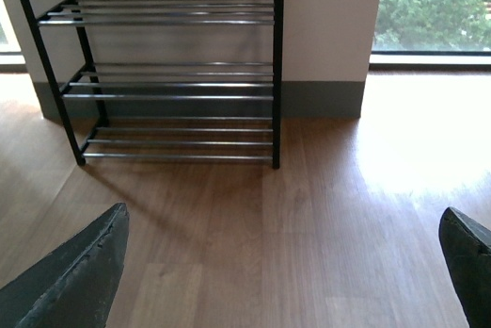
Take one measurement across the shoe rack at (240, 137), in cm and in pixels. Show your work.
Real span ≈ 53.3 cm
Edges: (32, 35), (282, 35)
Apparent span = 282 − 32 = 250 px
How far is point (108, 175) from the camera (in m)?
0.909
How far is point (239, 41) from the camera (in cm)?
102.6
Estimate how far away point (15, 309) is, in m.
0.062
